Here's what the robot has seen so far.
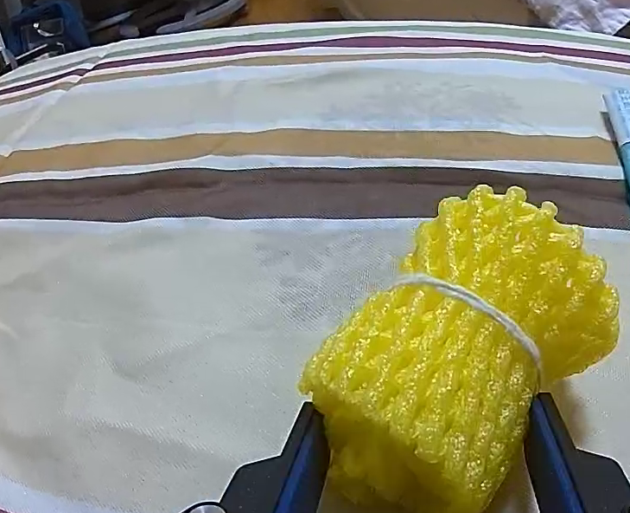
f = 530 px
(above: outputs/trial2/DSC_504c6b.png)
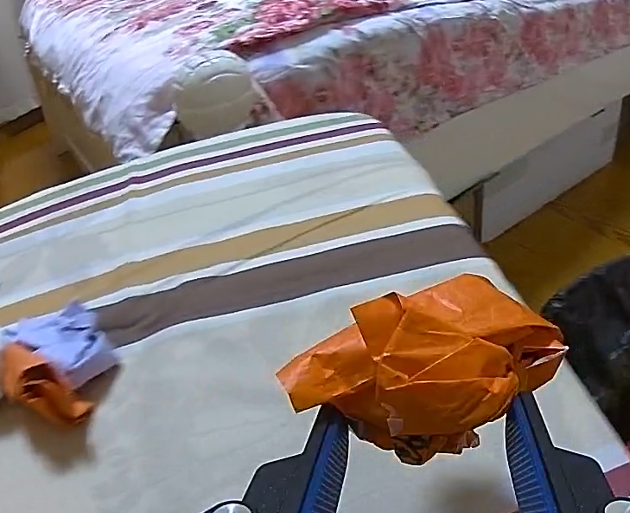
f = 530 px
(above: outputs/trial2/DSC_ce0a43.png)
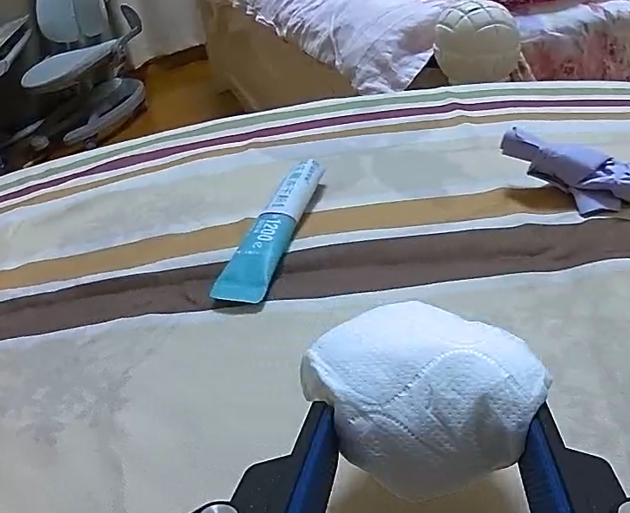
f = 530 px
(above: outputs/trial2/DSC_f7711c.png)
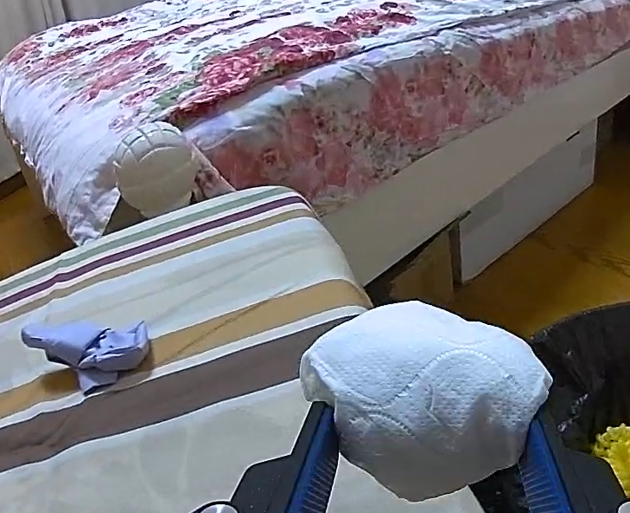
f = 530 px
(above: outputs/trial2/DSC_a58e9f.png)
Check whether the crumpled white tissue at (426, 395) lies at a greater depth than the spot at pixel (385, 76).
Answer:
No
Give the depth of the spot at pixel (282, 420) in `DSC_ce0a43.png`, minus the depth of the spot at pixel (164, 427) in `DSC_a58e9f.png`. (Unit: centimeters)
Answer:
-3 centimeters
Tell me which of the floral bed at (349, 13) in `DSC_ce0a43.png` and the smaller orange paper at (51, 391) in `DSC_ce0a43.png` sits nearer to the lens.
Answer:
The smaller orange paper
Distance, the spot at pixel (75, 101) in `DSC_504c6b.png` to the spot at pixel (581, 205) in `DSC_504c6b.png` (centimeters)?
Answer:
Approx. 30 centimeters
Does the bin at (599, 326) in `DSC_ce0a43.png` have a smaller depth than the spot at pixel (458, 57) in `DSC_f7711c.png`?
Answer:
Yes
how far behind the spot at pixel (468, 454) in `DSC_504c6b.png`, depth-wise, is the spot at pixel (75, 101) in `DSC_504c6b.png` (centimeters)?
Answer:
Approx. 22 centimeters
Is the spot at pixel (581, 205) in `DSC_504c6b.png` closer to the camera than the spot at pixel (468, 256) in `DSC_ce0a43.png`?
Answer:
Yes
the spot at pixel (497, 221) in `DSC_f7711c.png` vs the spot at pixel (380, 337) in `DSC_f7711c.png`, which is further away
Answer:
The spot at pixel (497, 221) in `DSC_f7711c.png`
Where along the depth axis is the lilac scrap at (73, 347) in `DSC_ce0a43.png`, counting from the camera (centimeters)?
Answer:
Approx. 21 centimeters
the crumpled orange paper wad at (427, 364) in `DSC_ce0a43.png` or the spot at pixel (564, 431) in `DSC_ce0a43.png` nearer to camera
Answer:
The crumpled orange paper wad at (427, 364) in `DSC_ce0a43.png`
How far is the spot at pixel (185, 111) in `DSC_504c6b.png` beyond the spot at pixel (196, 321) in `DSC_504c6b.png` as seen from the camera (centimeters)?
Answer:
Approx. 10 centimeters
